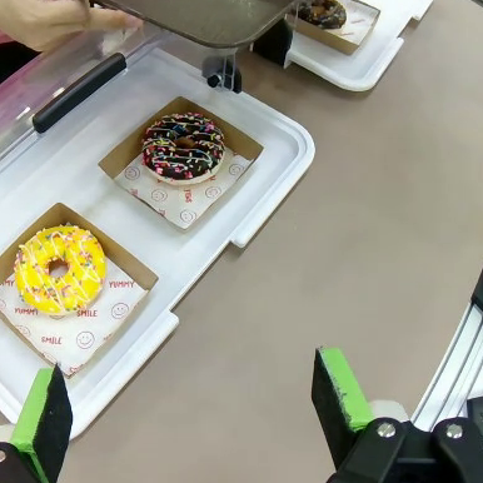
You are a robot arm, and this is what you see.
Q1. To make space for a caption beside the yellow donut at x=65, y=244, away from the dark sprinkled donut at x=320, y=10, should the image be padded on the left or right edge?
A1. left

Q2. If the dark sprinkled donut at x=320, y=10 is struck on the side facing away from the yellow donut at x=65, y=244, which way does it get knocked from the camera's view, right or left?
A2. left

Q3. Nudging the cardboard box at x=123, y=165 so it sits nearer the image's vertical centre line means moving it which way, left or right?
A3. right

